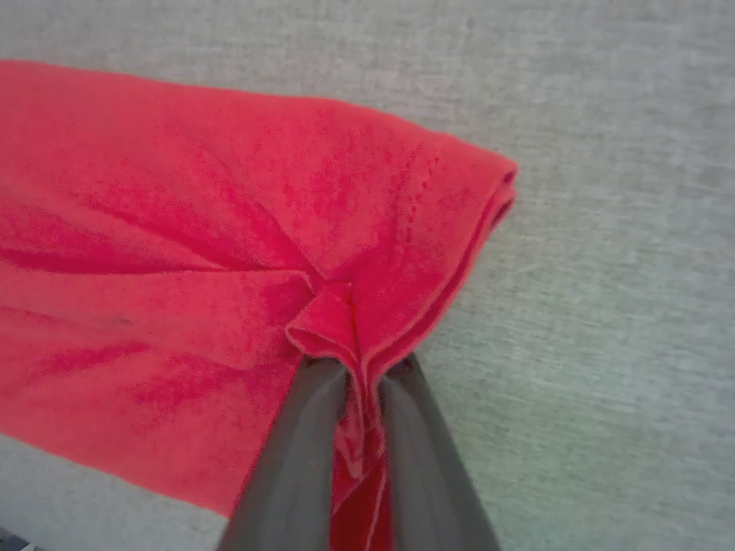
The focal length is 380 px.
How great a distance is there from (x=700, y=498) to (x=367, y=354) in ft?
0.28

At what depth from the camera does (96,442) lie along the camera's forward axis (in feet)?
0.39

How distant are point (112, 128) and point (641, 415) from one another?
0.15 m

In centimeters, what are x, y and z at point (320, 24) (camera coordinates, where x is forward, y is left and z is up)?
(9.1, 1.2, 6.2)

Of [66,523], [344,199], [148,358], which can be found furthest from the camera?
[66,523]

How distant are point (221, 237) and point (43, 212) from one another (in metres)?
0.06

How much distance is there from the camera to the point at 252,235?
9.3 cm

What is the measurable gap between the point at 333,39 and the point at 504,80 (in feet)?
0.14

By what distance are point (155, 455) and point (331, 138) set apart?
0.365ft

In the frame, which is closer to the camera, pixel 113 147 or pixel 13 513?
pixel 113 147

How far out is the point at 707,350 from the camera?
85 millimetres

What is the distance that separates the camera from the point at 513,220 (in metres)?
0.09

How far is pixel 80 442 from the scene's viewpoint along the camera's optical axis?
121mm

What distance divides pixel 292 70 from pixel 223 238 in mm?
46

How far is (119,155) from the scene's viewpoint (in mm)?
95

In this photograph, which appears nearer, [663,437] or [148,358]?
[663,437]

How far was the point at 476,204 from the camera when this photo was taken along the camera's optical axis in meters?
0.08

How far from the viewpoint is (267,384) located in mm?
105

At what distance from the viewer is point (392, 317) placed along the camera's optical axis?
0.275ft

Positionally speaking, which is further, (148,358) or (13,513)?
(13,513)

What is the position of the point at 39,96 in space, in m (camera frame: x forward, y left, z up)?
(0.097, 0.091, 0.050)

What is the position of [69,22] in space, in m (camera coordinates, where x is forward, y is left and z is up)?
(0.104, 0.089, 0.076)

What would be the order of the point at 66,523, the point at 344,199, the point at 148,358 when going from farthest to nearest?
the point at 66,523 → the point at 148,358 → the point at 344,199
